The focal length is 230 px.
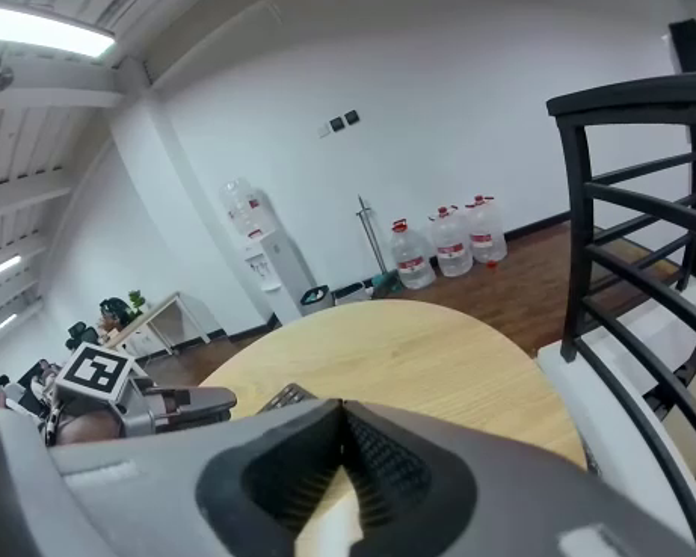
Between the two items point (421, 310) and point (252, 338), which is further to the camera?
point (252, 338)

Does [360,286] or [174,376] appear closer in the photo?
[360,286]

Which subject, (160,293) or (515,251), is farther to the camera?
(160,293)

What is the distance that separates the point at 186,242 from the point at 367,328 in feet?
6.228

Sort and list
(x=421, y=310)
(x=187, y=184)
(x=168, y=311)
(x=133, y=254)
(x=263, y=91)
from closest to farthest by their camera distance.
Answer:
(x=421, y=310) < (x=263, y=91) < (x=187, y=184) < (x=133, y=254) < (x=168, y=311)

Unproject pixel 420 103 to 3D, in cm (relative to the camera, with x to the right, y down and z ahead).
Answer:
(49.6, -119.6, 132.7)

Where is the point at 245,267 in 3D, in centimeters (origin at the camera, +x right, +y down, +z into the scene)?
(-88.3, -9.8, 186.3)

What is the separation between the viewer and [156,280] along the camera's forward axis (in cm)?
205.9

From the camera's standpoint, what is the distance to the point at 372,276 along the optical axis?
188.3 centimetres

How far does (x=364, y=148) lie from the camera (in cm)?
148.9

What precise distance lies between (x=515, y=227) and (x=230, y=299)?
247.6 centimetres

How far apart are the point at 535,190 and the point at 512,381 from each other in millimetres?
2006

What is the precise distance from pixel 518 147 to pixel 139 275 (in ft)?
12.484

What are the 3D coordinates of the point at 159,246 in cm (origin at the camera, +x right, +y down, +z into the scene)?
(-188.2, -34.6, 188.4)

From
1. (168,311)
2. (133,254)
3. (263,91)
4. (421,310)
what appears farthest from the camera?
(168,311)

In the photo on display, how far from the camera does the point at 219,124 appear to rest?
1.420 metres

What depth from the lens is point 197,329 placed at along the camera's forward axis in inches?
89.91

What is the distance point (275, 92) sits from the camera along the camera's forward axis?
4.381 feet

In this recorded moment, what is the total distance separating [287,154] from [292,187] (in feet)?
0.801

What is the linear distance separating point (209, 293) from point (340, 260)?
1.206 metres

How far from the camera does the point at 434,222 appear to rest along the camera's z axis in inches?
61.45

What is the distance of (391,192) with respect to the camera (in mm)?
1602

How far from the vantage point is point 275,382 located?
33.7cm
